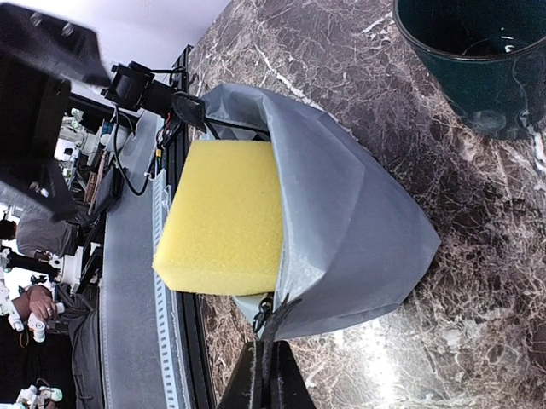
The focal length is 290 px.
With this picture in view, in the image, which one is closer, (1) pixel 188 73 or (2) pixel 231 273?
(2) pixel 231 273

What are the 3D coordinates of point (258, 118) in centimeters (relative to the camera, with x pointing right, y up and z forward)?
(-0.4, 5.4, 17.5)

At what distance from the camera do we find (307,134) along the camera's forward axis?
0.141 meters

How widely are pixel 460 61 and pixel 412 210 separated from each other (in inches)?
3.25

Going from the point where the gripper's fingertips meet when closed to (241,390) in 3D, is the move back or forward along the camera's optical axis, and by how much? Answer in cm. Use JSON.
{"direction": "back", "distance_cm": 3.1}

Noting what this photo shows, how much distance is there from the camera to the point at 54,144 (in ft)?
0.520

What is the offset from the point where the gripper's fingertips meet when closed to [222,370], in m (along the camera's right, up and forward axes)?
(-0.044, -0.118, 0.173)

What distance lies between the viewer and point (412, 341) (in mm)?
149

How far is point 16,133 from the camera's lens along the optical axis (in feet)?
0.436

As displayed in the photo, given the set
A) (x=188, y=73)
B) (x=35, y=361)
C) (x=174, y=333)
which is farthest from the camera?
(x=35, y=361)

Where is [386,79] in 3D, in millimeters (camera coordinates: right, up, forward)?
(98, 101, 206)

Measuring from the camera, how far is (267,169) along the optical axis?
0.502ft

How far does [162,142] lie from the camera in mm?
539

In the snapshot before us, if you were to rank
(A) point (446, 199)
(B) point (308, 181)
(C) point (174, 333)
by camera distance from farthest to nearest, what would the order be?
(C) point (174, 333) > (A) point (446, 199) > (B) point (308, 181)

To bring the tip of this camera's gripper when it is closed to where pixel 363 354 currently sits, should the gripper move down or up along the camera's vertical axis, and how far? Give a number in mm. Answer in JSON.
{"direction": "down", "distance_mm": 48}

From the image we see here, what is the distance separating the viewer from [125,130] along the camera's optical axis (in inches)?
31.79

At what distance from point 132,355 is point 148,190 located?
31.8 centimetres

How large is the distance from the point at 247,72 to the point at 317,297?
1.145 ft

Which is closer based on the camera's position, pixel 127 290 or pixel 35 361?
pixel 127 290

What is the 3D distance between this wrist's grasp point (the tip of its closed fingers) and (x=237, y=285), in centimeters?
3.9

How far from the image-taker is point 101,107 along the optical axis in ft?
2.343

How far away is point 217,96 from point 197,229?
10.3cm

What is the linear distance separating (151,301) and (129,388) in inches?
8.12

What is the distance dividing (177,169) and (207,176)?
33.3 cm

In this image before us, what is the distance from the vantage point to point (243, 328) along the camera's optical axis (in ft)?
0.850

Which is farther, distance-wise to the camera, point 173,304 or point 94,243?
point 94,243

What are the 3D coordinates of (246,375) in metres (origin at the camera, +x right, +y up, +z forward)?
(-0.005, -0.046, 0.070)
